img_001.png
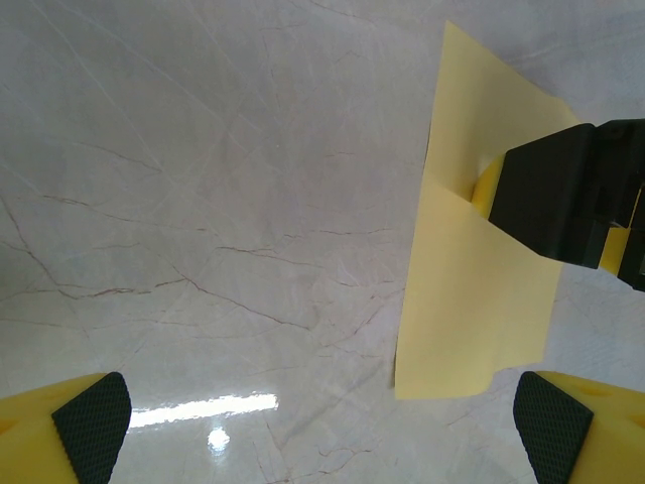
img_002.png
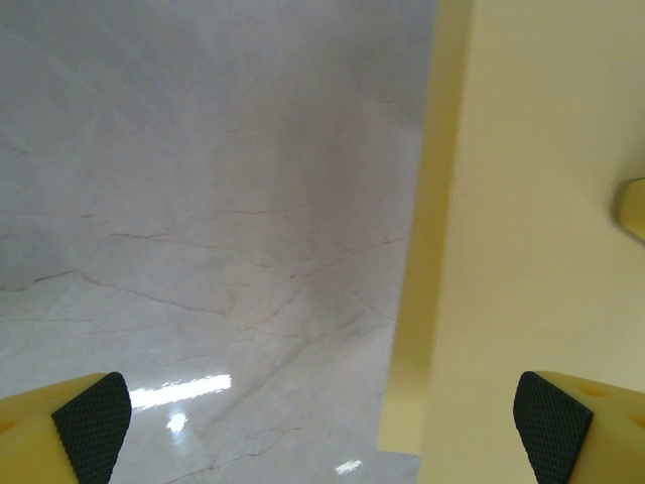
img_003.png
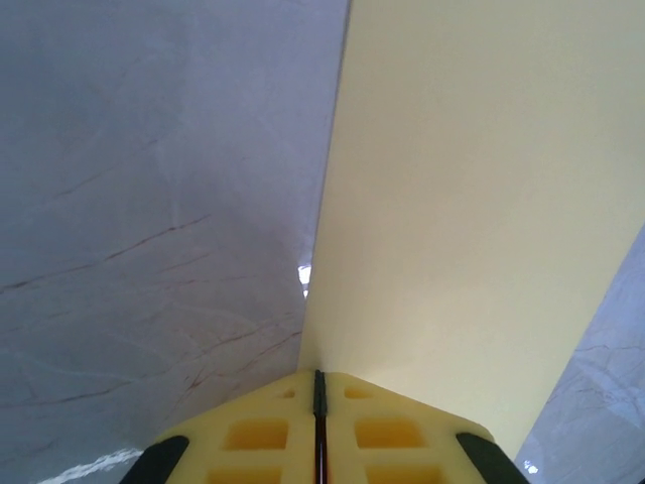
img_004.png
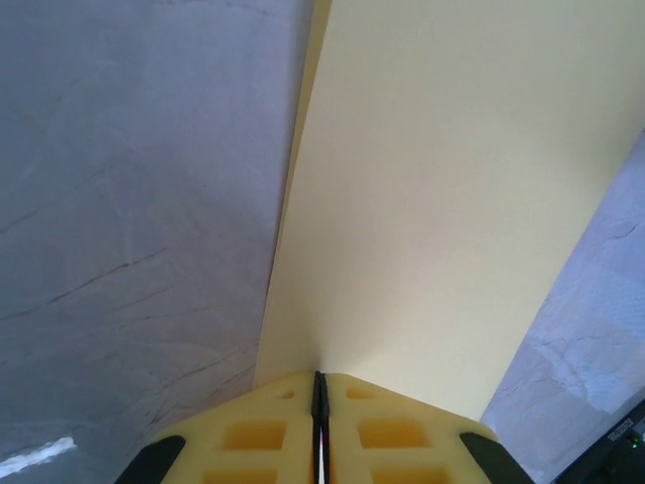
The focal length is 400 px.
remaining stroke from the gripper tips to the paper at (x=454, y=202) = 2 centimetres
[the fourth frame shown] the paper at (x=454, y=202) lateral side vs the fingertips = Right
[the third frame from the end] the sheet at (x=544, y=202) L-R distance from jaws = 7 centimetres right
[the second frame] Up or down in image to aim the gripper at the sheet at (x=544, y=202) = Up
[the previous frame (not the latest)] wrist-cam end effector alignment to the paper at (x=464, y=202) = 3 centimetres right, 4 centimetres up
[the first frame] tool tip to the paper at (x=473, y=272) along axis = 14 centimetres
